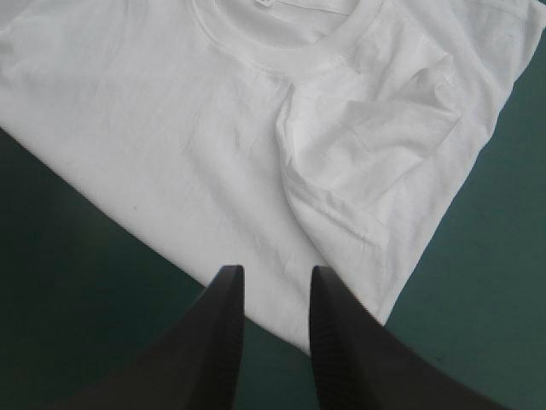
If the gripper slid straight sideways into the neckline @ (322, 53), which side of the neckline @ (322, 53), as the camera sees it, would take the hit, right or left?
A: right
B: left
B
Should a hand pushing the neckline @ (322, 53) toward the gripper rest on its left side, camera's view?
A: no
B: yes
A
